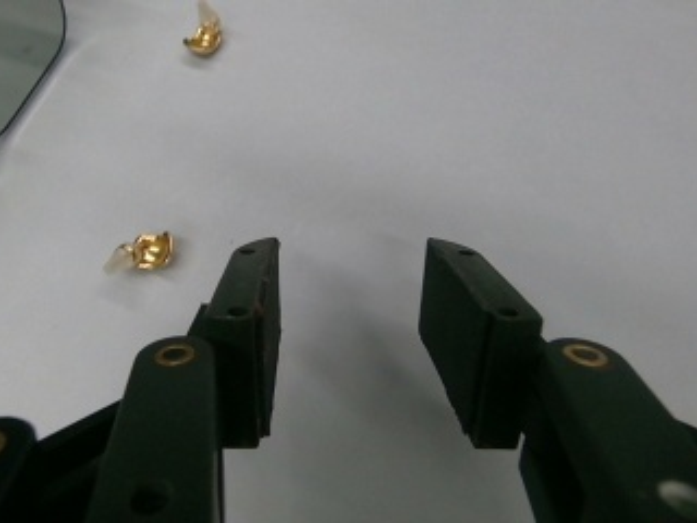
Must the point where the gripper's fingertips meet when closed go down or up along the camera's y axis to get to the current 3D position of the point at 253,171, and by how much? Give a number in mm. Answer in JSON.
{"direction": "up", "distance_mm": 33}

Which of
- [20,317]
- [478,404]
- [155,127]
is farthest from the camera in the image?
[155,127]

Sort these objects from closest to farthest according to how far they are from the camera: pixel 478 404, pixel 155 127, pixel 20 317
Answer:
pixel 478 404
pixel 20 317
pixel 155 127

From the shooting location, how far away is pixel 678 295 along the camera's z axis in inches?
5.16

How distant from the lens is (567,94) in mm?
154

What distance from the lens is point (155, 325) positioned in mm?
121

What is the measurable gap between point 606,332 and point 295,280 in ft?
0.27

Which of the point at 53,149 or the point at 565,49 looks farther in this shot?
the point at 565,49

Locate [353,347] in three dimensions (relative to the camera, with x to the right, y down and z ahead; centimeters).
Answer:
(0.1, 2.2, 12.2)

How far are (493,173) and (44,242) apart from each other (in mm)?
131

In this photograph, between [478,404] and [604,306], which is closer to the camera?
[478,404]

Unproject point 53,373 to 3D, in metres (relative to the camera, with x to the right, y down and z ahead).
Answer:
(-0.076, 0.029, 0.116)

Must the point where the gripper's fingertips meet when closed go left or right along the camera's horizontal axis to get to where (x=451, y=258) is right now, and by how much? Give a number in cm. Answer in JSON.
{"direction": "right", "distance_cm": 1.9}

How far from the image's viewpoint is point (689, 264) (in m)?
0.13

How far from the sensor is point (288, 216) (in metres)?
0.13

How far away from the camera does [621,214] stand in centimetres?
13.9

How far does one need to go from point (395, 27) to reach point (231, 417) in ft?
0.47

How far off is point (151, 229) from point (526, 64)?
0.13 m

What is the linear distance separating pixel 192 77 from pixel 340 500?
133mm

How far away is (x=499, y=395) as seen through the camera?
0.240 feet

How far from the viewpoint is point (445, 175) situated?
14.1 cm

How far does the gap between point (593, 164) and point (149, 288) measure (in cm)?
13.3

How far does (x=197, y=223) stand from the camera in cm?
13.2

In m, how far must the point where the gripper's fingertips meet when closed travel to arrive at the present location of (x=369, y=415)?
0.03

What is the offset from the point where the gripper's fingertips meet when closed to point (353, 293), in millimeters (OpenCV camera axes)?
(1, 2, 14)

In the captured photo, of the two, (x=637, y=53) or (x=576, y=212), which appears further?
(x=637, y=53)

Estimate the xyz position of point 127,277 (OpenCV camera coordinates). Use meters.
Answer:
(-0.061, 0.004, 0.125)
